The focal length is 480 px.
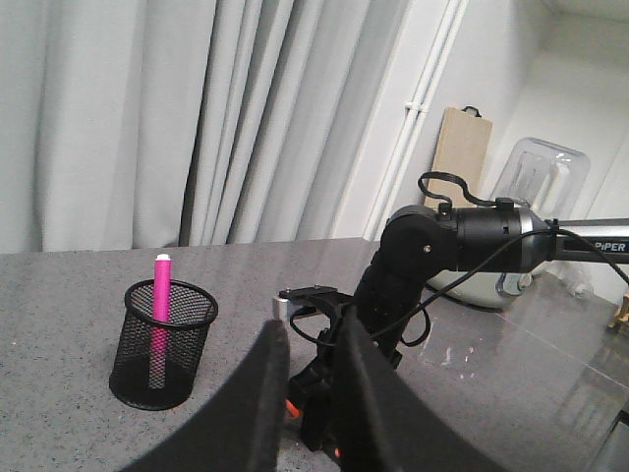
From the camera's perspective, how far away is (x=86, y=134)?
2.097 ft

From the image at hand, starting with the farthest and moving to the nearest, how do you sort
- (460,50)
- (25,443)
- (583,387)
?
(460,50) → (583,387) → (25,443)

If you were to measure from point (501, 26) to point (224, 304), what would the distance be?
3.375 feet

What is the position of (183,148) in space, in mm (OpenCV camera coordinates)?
(-213, -109, 783)

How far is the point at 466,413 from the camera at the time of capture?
61.9 cm

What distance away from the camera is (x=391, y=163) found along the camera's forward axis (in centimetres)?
115.2

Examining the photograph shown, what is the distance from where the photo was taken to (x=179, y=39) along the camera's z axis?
0.71 meters

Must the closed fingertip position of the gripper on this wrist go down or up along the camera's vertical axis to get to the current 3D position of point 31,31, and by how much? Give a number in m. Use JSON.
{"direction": "up", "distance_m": 0.245}

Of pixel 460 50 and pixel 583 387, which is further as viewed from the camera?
pixel 460 50

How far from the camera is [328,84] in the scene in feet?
3.04

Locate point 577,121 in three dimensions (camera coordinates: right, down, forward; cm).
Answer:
(74.3, -26.9, 138.5)

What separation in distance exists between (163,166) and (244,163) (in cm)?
15.3

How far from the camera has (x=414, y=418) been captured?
0.07 metres

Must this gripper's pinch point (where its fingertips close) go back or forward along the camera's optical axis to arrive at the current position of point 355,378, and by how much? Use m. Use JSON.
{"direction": "back", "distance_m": 0.029}

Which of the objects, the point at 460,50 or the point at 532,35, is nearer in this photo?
the point at 460,50

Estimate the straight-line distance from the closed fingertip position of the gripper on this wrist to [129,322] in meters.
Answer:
0.37

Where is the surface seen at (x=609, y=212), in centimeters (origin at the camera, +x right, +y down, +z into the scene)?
(80.0, -1.0, 132.8)

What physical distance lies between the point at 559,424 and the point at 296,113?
2.165 ft

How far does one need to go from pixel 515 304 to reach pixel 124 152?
33.54 inches

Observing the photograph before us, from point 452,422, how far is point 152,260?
0.47 metres

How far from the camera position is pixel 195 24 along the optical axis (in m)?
0.71

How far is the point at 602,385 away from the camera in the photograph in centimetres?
82.1

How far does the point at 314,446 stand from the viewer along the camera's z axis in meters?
0.47

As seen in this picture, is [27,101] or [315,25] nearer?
[27,101]

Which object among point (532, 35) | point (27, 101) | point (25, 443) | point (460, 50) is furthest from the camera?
point (532, 35)

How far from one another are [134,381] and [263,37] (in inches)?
22.55

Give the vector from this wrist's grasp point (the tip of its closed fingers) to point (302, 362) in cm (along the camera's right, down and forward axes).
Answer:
(-1.6, 15.0, 49.3)
